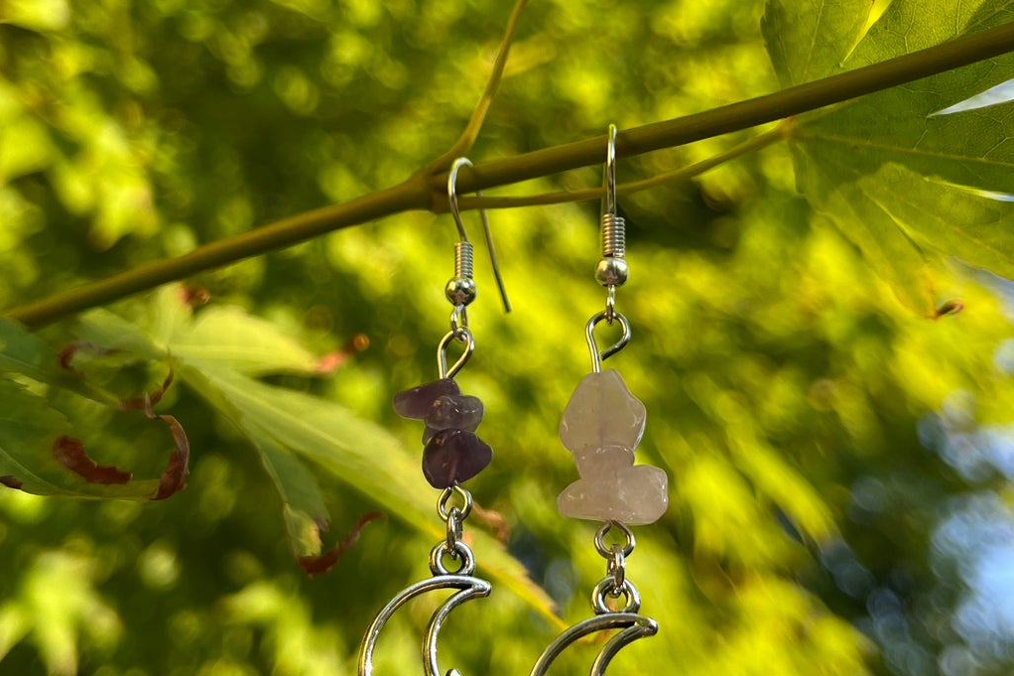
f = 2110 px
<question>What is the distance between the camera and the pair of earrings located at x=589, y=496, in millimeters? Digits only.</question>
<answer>194</answer>
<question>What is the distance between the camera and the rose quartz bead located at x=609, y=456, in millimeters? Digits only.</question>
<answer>195</answer>
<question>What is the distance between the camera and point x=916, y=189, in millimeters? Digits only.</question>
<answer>183</answer>
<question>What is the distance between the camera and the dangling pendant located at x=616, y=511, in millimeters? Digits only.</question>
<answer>192</answer>
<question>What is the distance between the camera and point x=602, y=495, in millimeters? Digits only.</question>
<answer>194</answer>
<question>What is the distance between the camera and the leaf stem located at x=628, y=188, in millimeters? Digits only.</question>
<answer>200</answer>
